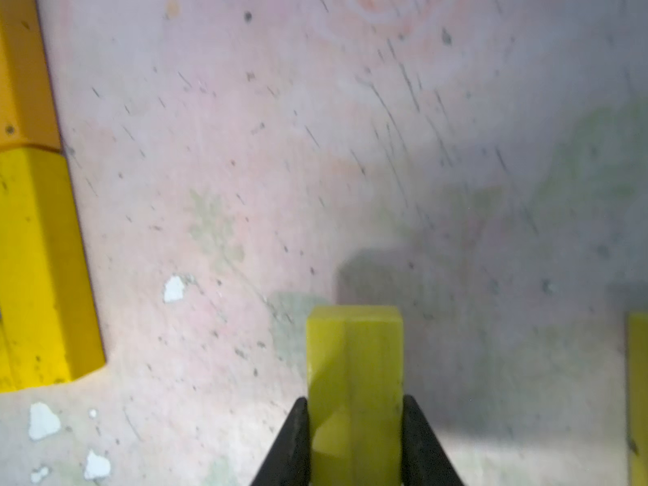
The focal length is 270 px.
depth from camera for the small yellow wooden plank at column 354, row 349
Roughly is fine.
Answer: 8 centimetres or so.
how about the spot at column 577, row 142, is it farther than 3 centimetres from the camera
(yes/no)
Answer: Yes.
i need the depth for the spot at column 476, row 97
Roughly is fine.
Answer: Its depth is about 9 centimetres.
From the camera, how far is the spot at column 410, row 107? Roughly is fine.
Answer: About 10 centimetres from the camera.
